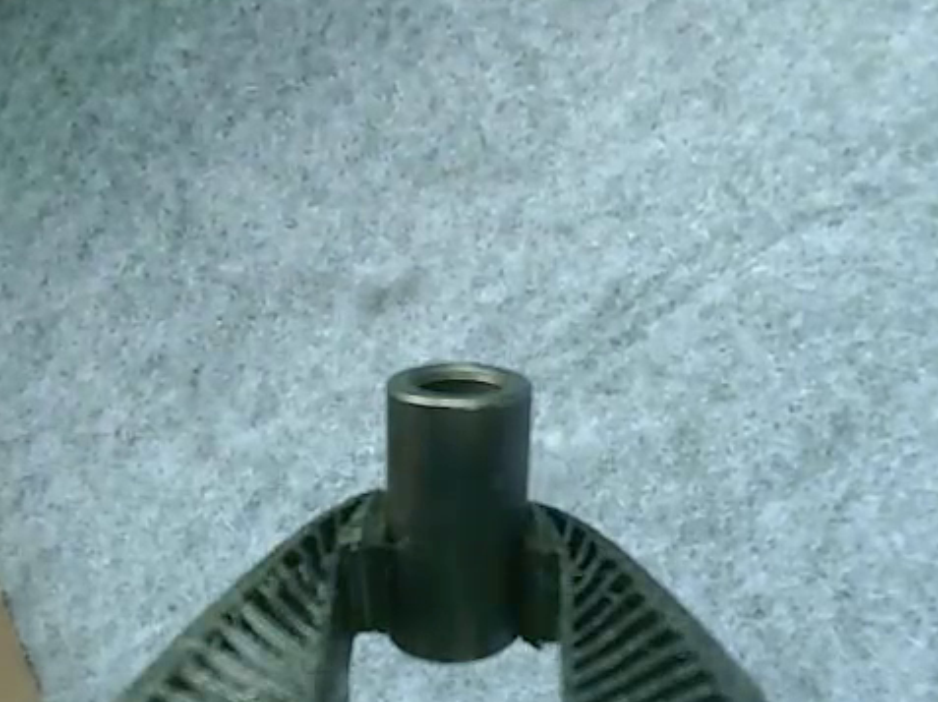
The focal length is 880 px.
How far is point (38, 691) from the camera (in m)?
0.209
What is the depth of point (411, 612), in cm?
11.5
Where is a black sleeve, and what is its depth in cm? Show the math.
Position in the image: (455, 468)
Edges: (453, 662), (459, 363)
Size in pixels = sqrt((459 - 453)**2 + (662 - 363)**2) = 299 px
Actual size ~ 4.0 cm
Distance = focal length * actual size / size in pixels = 880 * 4.0 / 299 = 11.8 cm
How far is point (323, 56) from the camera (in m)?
0.229
